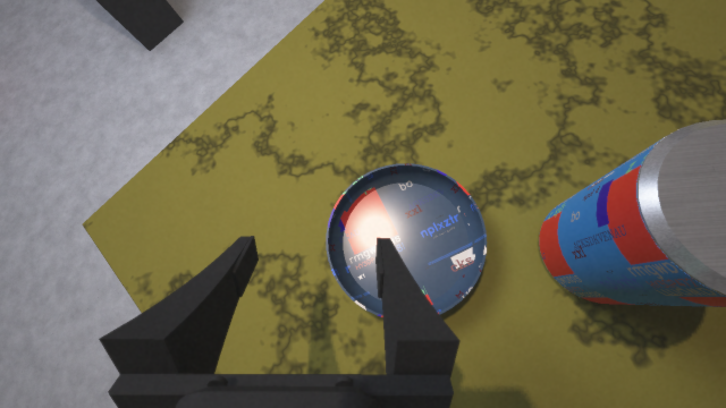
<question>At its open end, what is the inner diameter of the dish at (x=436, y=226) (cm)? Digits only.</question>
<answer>11</answer>
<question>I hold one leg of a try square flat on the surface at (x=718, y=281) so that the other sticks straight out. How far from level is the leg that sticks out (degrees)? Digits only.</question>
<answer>46</answer>
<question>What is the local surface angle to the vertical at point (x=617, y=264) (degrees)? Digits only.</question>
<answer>0</answer>
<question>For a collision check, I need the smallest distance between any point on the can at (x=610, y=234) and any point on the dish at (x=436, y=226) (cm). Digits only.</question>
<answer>4</answer>
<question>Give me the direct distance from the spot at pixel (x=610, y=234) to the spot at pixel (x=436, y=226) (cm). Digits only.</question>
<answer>11</answer>
